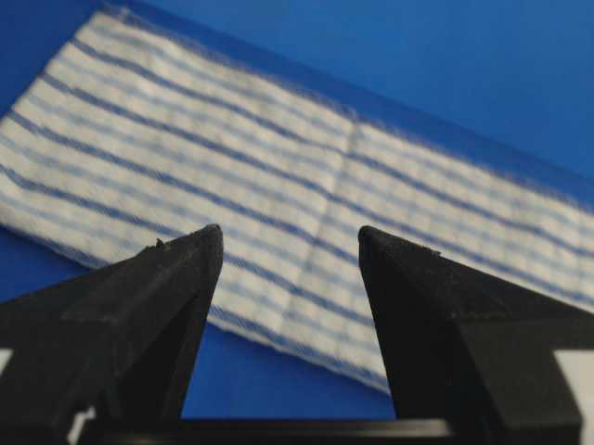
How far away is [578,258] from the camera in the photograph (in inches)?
12.10

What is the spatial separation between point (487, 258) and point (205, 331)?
146 mm

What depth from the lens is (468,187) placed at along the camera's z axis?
1.035 feet

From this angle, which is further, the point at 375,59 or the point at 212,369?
the point at 375,59

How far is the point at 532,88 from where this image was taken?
0.364 m

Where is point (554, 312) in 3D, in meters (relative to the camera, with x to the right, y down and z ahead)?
(0.039, 0.014, 0.085)

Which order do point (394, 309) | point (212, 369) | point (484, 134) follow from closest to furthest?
point (394, 309) → point (212, 369) → point (484, 134)

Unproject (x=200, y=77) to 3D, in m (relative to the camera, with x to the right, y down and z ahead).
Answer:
(-0.047, -0.078, 0.326)

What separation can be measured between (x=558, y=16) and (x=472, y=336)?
38.2 centimetres

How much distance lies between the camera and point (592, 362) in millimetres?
73

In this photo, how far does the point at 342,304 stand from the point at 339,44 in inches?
6.56

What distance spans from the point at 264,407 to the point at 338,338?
46 mm

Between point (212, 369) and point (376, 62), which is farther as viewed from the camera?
point (376, 62)

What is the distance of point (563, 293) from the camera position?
11.71 inches

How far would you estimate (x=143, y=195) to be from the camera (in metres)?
0.288

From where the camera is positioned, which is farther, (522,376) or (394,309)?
(394,309)

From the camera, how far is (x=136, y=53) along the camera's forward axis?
0.325 meters

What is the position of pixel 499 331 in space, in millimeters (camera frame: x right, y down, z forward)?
(29, 15, 80)

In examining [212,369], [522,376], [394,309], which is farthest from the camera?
[212,369]

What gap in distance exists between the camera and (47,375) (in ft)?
0.229

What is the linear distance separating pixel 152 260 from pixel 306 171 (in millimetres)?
203

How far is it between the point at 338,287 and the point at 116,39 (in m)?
0.184

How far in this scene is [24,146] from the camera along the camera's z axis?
28.8 cm
